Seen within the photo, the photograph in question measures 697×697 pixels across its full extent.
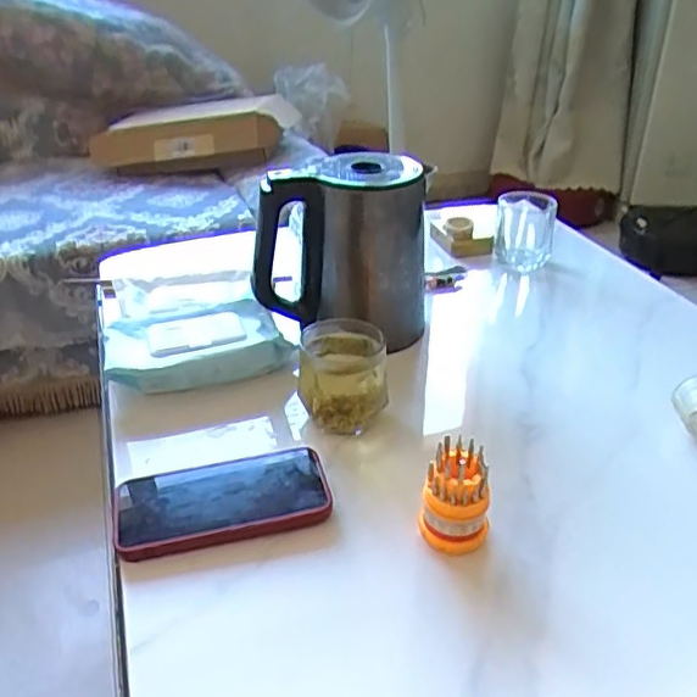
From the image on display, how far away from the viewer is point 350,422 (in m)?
0.607

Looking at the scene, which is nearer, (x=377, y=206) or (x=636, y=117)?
(x=377, y=206)

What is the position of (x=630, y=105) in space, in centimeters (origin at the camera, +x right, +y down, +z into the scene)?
(94.8, -81.7, 227.9)

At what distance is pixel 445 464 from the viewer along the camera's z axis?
0.483 meters

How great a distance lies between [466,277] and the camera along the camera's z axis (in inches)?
36.59

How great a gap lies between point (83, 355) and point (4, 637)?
0.522m

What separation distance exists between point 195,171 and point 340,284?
1.049 m

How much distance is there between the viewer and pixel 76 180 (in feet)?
5.057

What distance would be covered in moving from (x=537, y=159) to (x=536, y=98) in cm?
21.1

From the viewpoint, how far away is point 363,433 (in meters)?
0.617

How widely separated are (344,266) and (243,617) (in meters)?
0.371

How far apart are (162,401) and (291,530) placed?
0.737ft

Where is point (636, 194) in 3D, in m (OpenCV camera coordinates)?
(1.026, -0.549, 2.416)

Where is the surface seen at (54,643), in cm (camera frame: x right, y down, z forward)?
(-41.0, 41.2, 94.5)

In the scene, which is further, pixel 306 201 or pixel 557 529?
pixel 306 201

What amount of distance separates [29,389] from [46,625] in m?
0.509

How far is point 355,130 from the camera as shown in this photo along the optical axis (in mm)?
1957

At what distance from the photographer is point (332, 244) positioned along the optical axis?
2.267 feet

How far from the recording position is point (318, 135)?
1815mm

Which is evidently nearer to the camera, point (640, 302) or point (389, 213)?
point (389, 213)

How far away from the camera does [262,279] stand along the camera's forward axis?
0.698 meters

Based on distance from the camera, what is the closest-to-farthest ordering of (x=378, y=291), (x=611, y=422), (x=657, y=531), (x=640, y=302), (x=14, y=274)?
(x=657, y=531) → (x=611, y=422) → (x=378, y=291) → (x=640, y=302) → (x=14, y=274)

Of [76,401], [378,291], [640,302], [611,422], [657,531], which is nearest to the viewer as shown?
[657,531]
